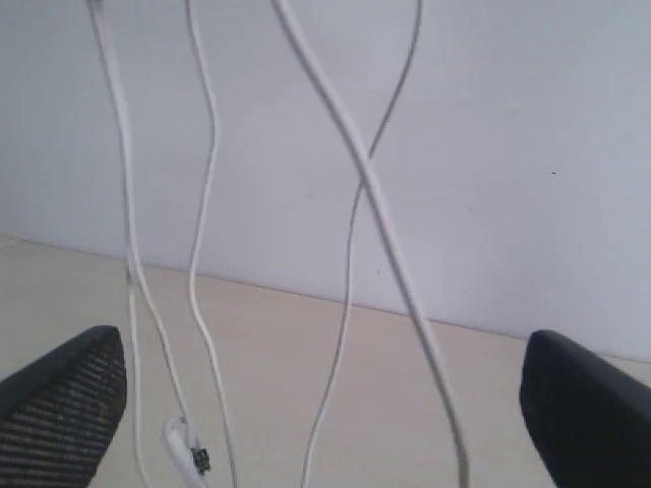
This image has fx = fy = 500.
Find the depth of point (593,395). Roughly is fine.
9 cm
Quick one: the wall at (509,101) or point (336,323), which is farther out from the camera?
point (336,323)
Can you tell how far point (638,439) is from the camera? Roughly is fine.
8 cm
At what distance from the camera does point (448,349) appear? Roughly is fine.
46 cm
Which object has the greater depth, point (538,149) or point (195,350)?
point (195,350)
